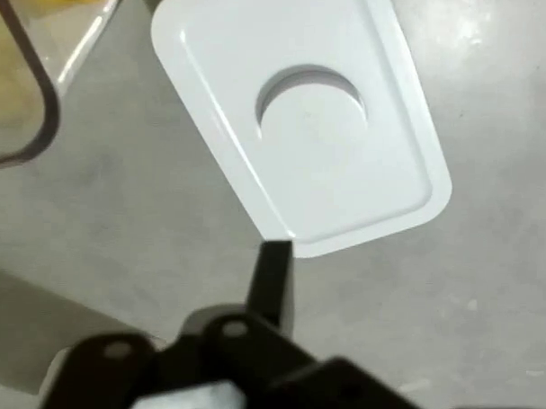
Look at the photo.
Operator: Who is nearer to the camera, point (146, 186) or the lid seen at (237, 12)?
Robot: Looks like the lid seen at (237, 12).
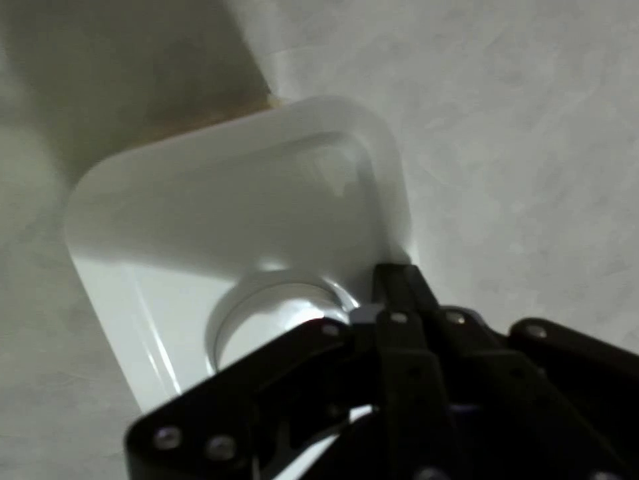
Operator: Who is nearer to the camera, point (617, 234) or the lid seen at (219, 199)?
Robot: Looks like the lid seen at (219, 199).
